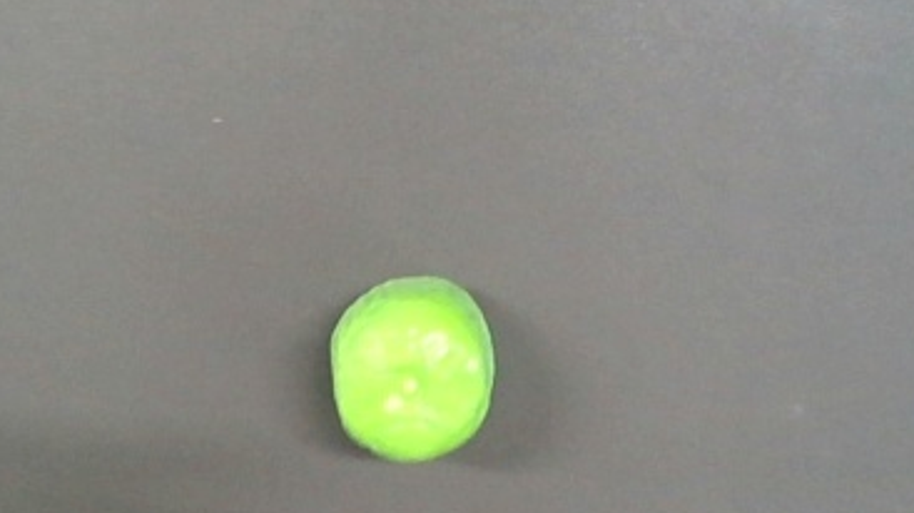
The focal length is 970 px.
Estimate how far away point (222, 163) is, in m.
0.434
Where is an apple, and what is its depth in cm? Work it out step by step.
Location: (412, 364)
Edge pixels: (413, 277), (413, 461)
Span in the image = 461 - 277 = 184 px
Real span ≈ 7.6 cm
Depth = focal length * real span / span in the image = 970 * 7.6 / 184 = 40.1 cm
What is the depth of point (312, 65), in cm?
42.7
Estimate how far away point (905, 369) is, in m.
0.432
